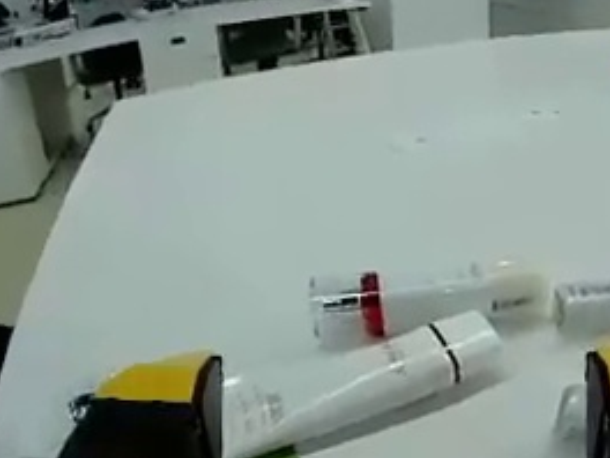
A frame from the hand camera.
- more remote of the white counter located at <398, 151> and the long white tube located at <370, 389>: the white counter
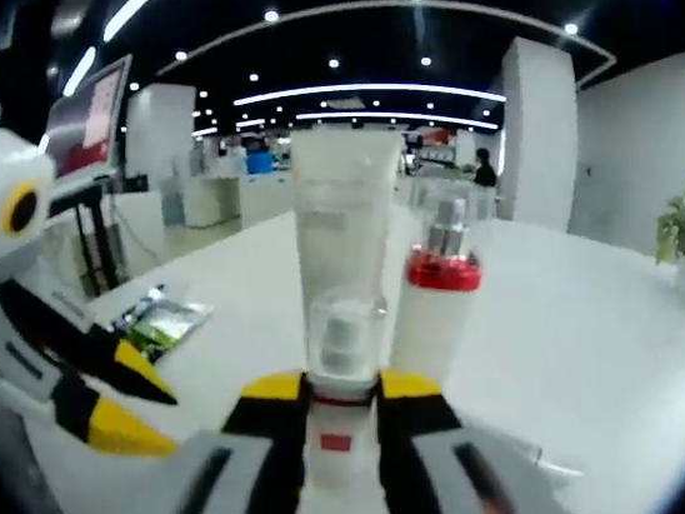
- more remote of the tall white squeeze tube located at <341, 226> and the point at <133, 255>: the point at <133, 255>
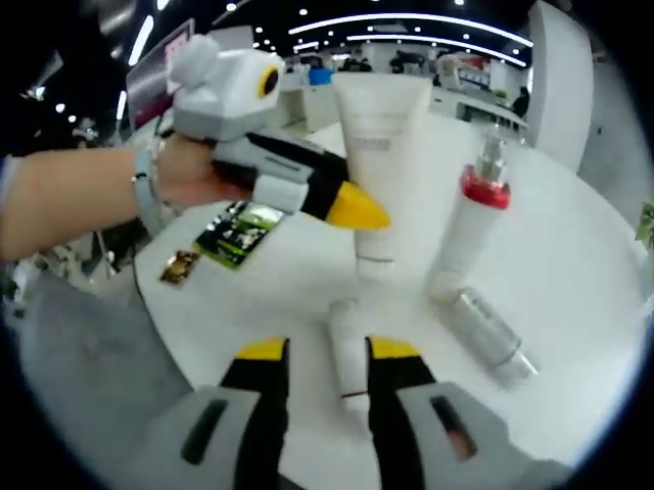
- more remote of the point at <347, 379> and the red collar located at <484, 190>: the point at <347, 379>
